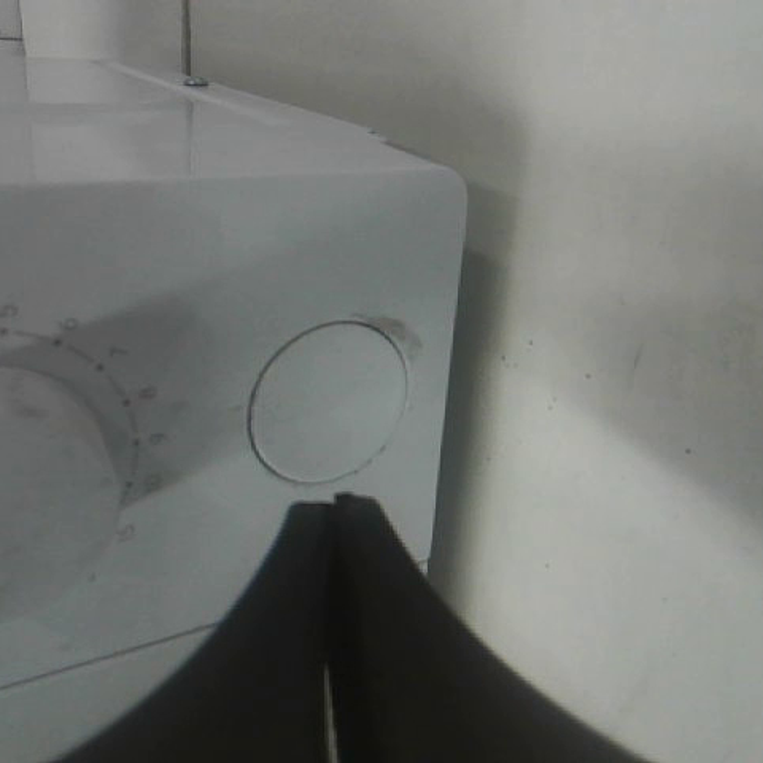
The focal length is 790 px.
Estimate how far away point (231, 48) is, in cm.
31.9
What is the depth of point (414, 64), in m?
0.203
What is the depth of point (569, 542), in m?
0.168
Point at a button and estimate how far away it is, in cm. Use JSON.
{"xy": [329, 402], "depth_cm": 16.1}
